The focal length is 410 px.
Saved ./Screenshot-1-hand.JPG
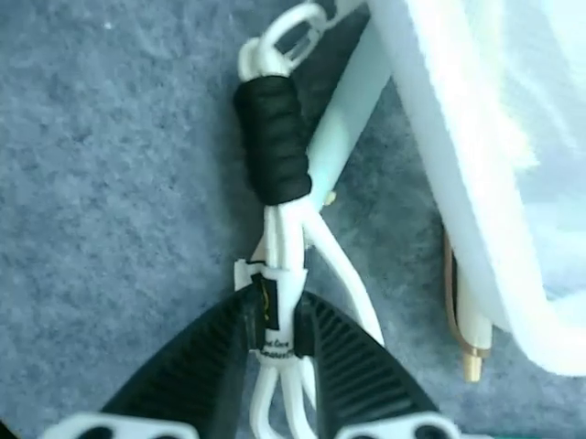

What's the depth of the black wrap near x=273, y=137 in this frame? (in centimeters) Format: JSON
{"result_cm": 10.1}
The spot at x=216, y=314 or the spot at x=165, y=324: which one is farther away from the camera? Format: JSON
{"result": "spot at x=165, y=324"}
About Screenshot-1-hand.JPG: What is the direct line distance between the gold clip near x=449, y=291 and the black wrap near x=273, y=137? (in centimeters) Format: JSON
{"result_cm": 7.2}
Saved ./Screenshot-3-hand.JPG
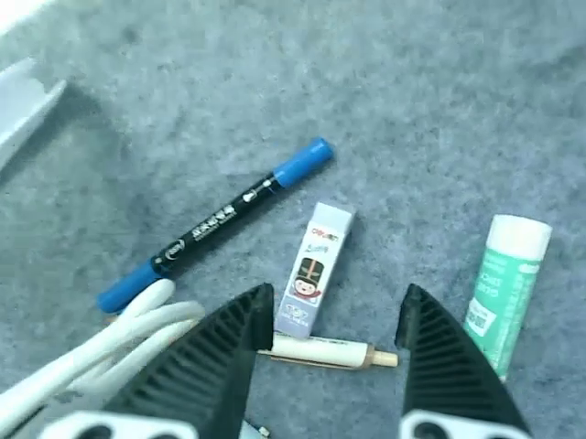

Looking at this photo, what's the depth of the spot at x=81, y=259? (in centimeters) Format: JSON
{"result_cm": 21.8}
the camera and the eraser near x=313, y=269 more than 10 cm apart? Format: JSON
{"result": true}
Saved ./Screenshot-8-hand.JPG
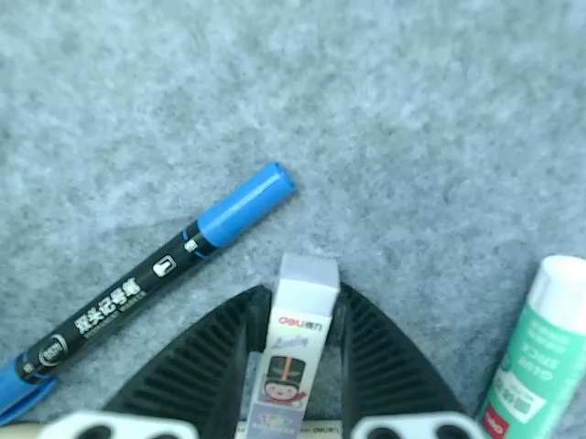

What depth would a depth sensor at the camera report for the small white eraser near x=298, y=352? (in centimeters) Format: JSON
{"result_cm": 10.6}
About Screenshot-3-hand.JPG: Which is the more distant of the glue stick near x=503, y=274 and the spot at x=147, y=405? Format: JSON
{"result": "glue stick near x=503, y=274"}
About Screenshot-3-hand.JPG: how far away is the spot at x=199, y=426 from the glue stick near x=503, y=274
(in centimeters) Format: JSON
{"result_cm": 11.6}
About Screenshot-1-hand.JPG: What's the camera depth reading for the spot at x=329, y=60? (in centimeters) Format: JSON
{"result_cm": 11.6}
